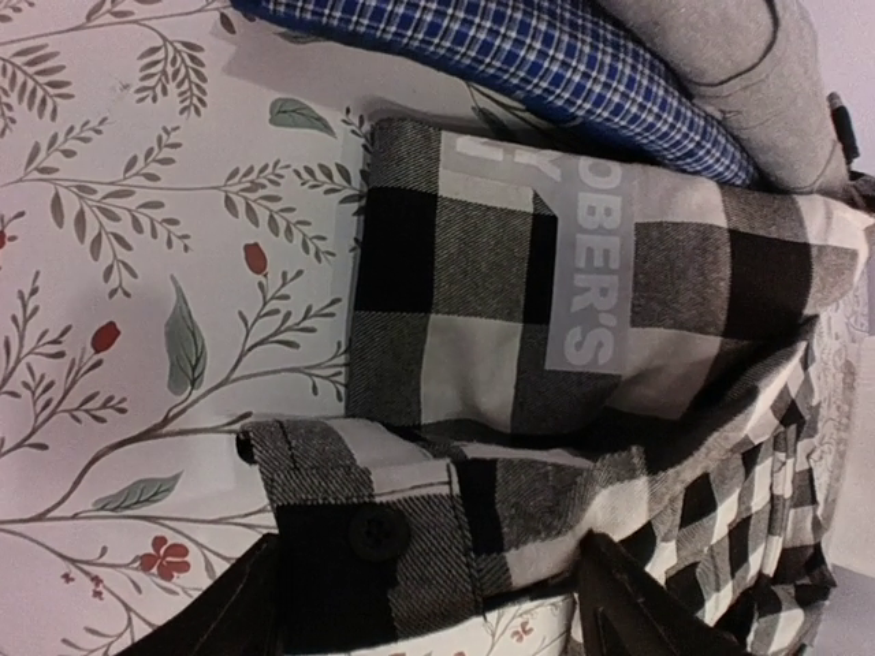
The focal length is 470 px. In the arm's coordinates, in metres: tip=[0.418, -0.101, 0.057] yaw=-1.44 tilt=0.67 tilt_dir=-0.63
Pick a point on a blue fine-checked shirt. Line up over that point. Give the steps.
Blue fine-checked shirt: at (557, 55)
Going straight down, the gripper lands at: (435, 557)
Offset right in the picture: about 0.033 m
Offset up in the picture: about 0.123 m
Picture right, in the arm's axes = (cos(yaw), sin(yaw)) = (cos(-1.44), sin(-1.44)) = (0.130, -0.991)
Picture up, in the arm's axes = (-sin(yaw), cos(yaw)) = (0.991, 0.130)
Move = offset right * picture right + offset up * picture up = 0.033 * (0.130, -0.991) + 0.123 * (0.991, 0.130) = (0.126, -0.017) m
Target = tip + move = (0.418, -0.101) + (0.126, -0.017) = (0.544, -0.118) m
Length of the move = sqrt(0.126^2 + (-0.017)^2) = 0.127 m
Already lined up (within 0.02 m)? 0.127 >= 0.02, so no
